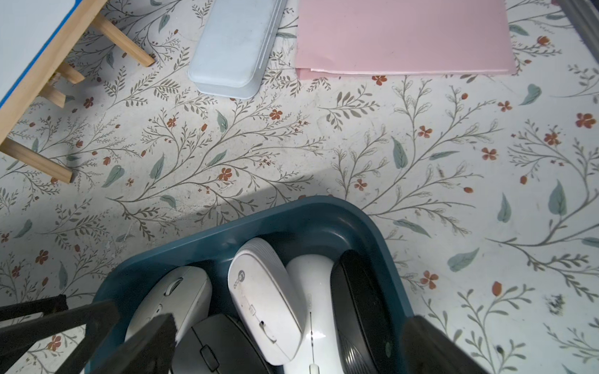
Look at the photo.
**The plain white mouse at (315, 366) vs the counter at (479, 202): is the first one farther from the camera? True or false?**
false

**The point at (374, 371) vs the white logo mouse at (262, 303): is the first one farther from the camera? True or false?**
false

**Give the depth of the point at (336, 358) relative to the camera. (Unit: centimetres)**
The point at (336, 358) lies at roughly 18.0 centimetres from the camera.

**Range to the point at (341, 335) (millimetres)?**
The distance from the camera to the point at (341, 335) is 167 millimetres.

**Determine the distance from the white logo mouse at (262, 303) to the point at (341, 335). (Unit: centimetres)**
The straight-line distance between the white logo mouse at (262, 303) and the point at (341, 335) is 6.0 centimetres.

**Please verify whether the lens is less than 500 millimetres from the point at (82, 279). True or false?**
true

